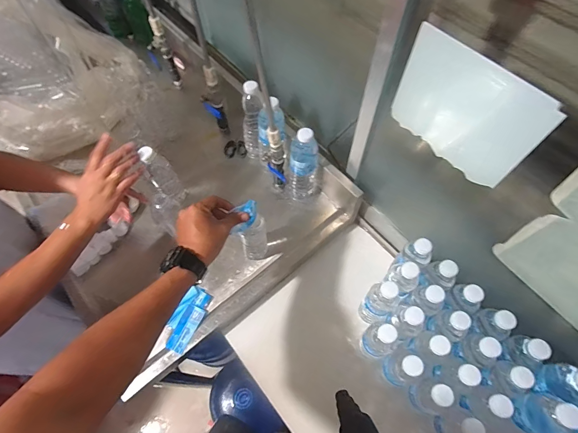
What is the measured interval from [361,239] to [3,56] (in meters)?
1.11

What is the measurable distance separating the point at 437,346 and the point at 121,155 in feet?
2.12

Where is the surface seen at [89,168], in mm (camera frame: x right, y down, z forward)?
(-368, -88, 615)

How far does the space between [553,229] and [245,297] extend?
56.3cm

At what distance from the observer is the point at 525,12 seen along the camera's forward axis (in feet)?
1.89

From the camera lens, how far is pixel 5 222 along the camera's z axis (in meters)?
0.72

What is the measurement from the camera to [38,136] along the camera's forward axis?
906 millimetres

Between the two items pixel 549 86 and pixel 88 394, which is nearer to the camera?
pixel 88 394

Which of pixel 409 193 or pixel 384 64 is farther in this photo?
pixel 409 193

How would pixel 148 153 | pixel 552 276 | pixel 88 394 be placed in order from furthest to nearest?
pixel 148 153, pixel 552 276, pixel 88 394

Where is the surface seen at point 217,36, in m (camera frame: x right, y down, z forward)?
(-0.221, -0.558, 1.032)

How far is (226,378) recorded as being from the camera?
112.9 centimetres

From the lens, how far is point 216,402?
110.9cm

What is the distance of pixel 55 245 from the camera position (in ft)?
1.98

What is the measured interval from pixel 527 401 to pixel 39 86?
1403mm

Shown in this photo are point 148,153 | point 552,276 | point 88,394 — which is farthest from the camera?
point 148,153

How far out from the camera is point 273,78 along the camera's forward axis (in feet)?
2.91

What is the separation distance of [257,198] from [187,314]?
1.063ft

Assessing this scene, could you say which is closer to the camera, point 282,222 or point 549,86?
point 549,86

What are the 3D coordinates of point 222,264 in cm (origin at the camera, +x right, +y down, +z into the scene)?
(-15.8, 11.3, 78.7)

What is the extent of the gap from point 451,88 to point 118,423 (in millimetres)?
1706

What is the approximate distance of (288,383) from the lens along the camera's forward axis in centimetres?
70.6

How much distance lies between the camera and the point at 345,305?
760 mm
